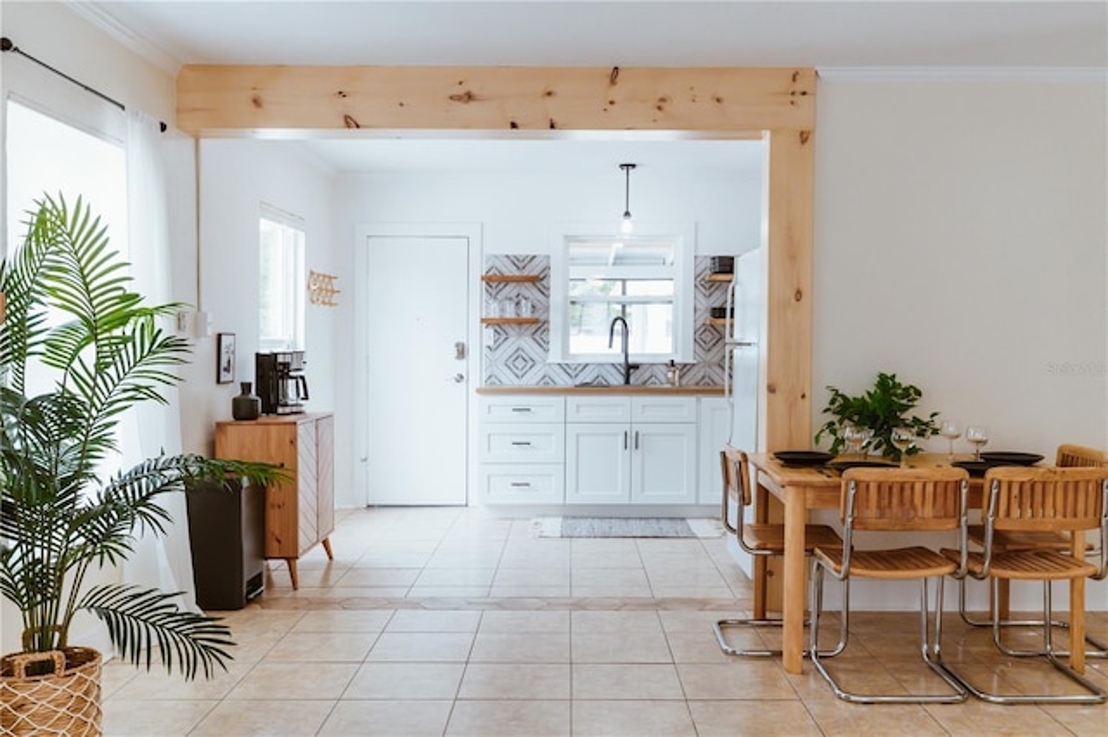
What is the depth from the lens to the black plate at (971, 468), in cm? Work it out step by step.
Edge pixels: (951, 465), (998, 465)
Physical size across the view ~ 17.8 cm
Apparent size = 998 - 951 = 47 px
Focal length ~ 930 px
Depth = focal length * physical size / apparent size = 930 * 17.8 / 47 = 352.2 cm
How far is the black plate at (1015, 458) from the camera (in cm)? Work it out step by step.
Edge pixels: (979, 456), (1042, 460)
Physical size across the view ~ 26.3 cm
Apparent size = sqrt((1042 - 979)**2 + (460 - 456)**2) = 63 px
Depth = focal length * physical size / apparent size = 930 * 26.3 / 63 = 388.2 cm
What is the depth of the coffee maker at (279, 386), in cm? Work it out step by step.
Edge pixels: (282, 350), (282, 414)
Physical size across the view ~ 33.1 cm
Apparent size = 414 - 350 = 64 px
Depth = focal length * physical size / apparent size = 930 * 33.1 / 64 = 481.0 cm
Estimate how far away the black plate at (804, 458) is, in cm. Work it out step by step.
Edge pixels: (773, 457), (835, 457)
Physical size across the view ~ 24.9 cm
Apparent size = 835 - 773 = 62 px
Depth = focal length * physical size / apparent size = 930 * 24.9 / 62 = 373.5 cm
